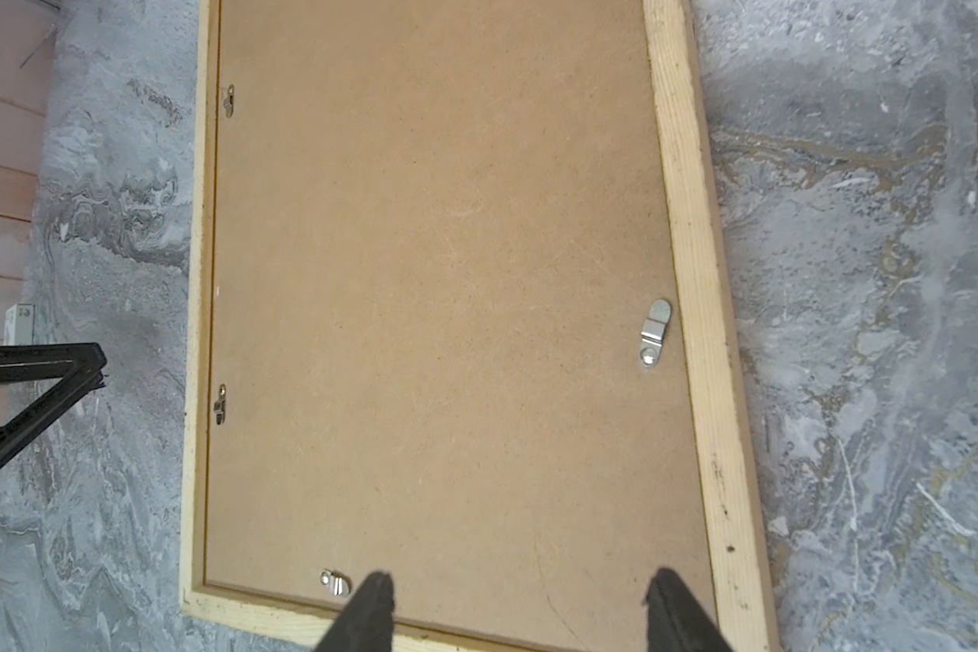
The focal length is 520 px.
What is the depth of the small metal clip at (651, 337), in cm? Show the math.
True size ≈ 2.4 cm
Edges: (644, 364), (662, 300)
Size in the image = √((662 − 644)² + (364 − 300)²) = 66 px
Depth = focal length × true size ÷ size in the image = 520 × 2.4 ÷ 66 = 18.9 cm
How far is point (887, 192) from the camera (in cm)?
16.8
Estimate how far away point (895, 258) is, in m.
0.17
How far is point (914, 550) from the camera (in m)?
0.15
